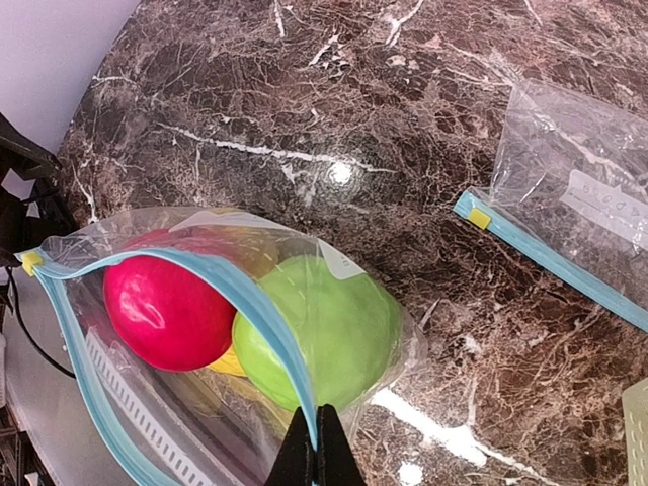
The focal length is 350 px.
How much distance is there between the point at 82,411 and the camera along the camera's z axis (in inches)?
14.75

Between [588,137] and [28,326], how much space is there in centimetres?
79.6

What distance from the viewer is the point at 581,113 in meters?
0.190

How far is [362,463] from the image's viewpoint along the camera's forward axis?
8.98 inches

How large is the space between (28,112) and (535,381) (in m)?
0.750

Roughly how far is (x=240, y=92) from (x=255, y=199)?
0.378ft

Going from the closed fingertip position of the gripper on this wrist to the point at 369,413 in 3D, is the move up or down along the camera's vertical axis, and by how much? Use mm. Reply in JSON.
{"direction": "down", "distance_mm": 73}

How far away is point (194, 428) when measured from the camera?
29.2cm

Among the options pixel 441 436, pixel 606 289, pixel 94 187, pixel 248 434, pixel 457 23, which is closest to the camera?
pixel 606 289

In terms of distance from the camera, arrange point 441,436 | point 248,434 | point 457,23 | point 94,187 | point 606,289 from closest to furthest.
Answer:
point 606,289, point 441,436, point 457,23, point 248,434, point 94,187

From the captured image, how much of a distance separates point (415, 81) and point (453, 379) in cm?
22.3

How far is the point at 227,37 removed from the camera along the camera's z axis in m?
0.333

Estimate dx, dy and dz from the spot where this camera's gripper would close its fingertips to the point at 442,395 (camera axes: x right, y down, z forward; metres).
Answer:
(0.088, 0.053, 0.120)

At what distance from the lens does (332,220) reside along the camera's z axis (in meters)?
0.260

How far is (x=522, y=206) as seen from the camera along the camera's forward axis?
0.203 m

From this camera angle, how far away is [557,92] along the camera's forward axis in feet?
0.651

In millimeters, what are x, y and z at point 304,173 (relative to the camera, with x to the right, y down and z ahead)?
(-8, -56, 275)

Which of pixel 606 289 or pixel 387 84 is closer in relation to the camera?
pixel 606 289

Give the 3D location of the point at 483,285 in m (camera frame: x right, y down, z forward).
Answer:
(0.113, 0.028, 0.212)

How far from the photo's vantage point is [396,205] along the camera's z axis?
24.2 centimetres

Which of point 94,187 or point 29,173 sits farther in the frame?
point 94,187

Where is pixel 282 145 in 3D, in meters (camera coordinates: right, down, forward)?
(-0.027, -0.083, 0.286)

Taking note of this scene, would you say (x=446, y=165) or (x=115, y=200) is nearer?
(x=446, y=165)

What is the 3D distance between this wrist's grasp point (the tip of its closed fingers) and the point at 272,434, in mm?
203

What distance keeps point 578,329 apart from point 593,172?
4.28 inches

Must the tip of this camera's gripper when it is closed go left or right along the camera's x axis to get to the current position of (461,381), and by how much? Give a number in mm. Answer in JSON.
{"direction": "right", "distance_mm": 100}

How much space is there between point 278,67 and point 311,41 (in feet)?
0.131
